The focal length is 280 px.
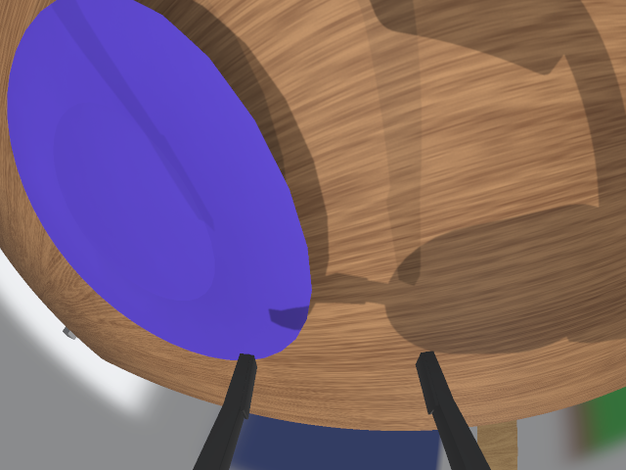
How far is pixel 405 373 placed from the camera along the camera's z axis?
6.86 inches

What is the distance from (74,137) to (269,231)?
134mm

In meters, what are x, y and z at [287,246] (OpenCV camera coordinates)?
(-0.009, 0.004, 0.098)

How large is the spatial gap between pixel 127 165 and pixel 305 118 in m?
0.09

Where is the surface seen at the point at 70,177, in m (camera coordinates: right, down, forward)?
(-0.164, -0.039, 0.133)

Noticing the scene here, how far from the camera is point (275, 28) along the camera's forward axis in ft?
0.22

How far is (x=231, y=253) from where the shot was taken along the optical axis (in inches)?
4.86

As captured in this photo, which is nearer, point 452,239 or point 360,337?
point 452,239

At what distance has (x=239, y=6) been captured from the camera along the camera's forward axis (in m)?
0.06

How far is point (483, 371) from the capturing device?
0.15 metres

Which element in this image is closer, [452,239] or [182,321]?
[452,239]

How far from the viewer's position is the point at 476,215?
0.09 m

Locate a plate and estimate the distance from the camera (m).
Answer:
(156, 179), 0.113 m

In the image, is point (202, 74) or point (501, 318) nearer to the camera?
point (202, 74)

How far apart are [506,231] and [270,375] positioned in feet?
0.77

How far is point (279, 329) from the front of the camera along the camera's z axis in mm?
139

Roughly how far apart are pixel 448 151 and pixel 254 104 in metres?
0.07

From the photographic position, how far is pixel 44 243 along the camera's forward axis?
0.814 ft
